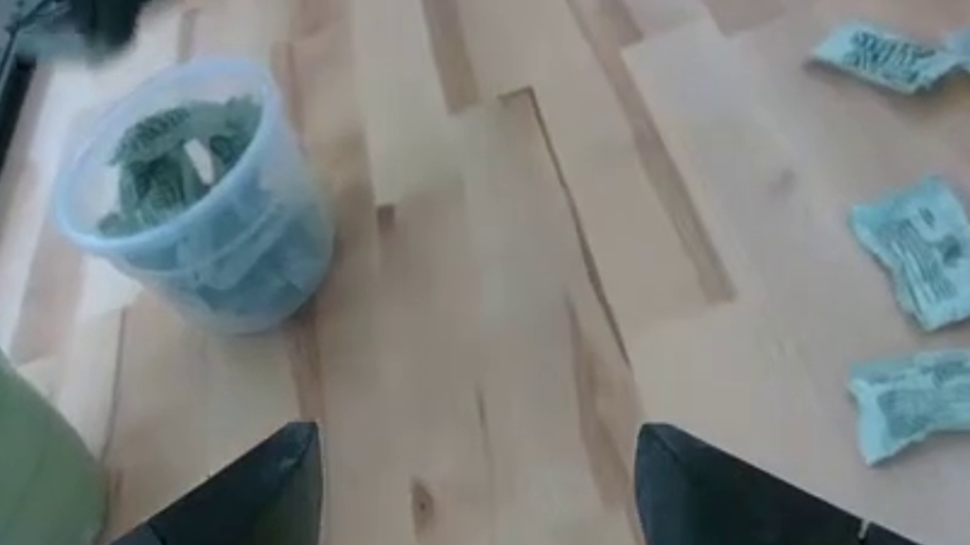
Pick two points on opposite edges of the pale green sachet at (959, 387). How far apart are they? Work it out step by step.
Physical size ≈ 2.5 cm
Endpoints: (951, 351), (969, 431)
Size in the image = √((969 - 951)² + (431 - 351)²) = 82 px
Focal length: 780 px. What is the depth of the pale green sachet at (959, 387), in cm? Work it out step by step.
Distance = focal length × physical size / size in the image = 780 × 2.5 / 82 = 23.8 cm
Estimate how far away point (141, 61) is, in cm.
55.3
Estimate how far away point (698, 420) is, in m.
0.257
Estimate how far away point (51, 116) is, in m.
0.557
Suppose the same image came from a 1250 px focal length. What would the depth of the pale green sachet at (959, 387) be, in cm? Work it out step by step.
Distance = focal length × physical size / size in the image = 1250 × 2.5 / 82 = 38.1 cm
